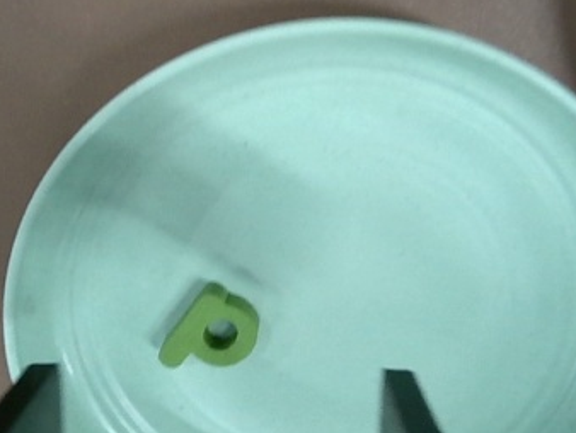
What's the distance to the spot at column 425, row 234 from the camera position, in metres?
Along the camera's viewing axis, the spot at column 425, row 234 is 0.208 m out.
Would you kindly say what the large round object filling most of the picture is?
A plate.
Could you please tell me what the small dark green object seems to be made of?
It seems to be made of plastic or foam.
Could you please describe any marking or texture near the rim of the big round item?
Faint concentric ridges.
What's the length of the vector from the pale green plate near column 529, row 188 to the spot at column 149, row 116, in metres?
The spot at column 149, row 116 lies at a distance from the pale green plate near column 529, row 188 of about 0.113 m.
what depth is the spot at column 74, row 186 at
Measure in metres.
The image puts the spot at column 74, row 186 at a depth of 0.185 m.
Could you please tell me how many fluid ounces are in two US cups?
There are 16 US fluid ounces in two US cups.
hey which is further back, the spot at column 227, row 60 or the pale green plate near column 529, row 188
Comparing the pale green plate near column 529, row 188 and the spot at column 227, row 60, the more distant object is the pale green plate near column 529, row 188.
